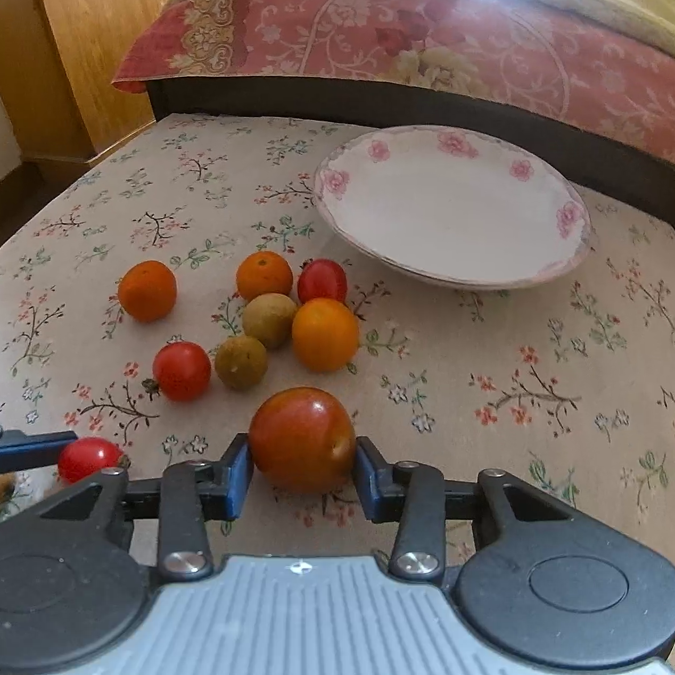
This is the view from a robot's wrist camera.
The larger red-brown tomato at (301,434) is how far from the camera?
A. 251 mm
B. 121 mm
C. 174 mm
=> B
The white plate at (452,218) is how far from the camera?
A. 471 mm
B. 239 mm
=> B
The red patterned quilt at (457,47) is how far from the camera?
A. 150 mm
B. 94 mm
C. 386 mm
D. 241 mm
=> D
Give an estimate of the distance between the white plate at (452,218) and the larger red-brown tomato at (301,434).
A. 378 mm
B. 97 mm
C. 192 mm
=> C
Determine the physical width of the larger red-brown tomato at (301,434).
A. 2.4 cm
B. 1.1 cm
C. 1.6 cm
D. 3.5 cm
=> D
